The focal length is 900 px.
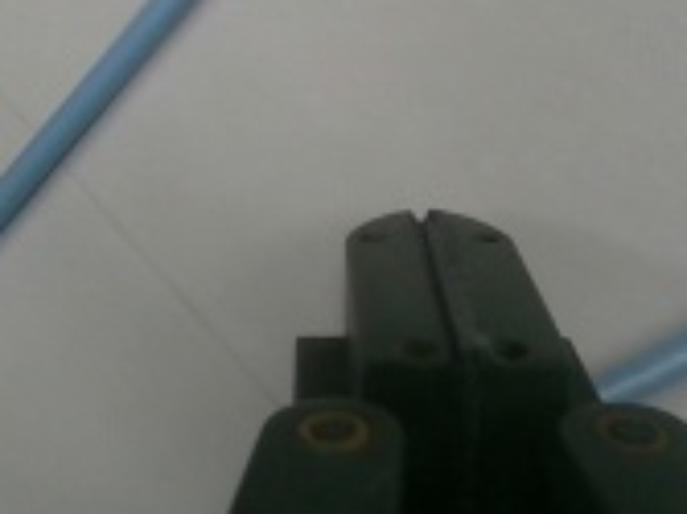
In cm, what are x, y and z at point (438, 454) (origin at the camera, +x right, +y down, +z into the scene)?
(0.8, 1.7, 7.7)

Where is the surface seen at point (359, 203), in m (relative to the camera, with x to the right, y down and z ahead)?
(0.003, -0.008, 0.137)

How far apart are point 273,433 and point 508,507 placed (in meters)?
0.022

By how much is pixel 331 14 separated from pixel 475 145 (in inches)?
1.22

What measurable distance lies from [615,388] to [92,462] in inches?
3.20

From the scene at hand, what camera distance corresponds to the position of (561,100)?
130 millimetres

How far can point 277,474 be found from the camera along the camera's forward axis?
0.067 metres

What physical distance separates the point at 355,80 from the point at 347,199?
1.9 cm

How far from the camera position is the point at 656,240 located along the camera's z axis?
12.6 cm

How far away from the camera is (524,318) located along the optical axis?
83 mm

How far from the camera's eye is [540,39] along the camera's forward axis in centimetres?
13.2

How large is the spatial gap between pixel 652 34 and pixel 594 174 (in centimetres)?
2.2

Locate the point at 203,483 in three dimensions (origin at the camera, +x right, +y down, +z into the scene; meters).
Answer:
(-0.022, 0.035, 0.139)

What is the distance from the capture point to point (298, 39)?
0.461 feet

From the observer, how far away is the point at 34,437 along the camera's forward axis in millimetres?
144

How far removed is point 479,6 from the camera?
0.439 ft

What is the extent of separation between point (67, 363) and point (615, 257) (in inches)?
3.41

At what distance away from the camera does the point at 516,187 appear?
131 mm
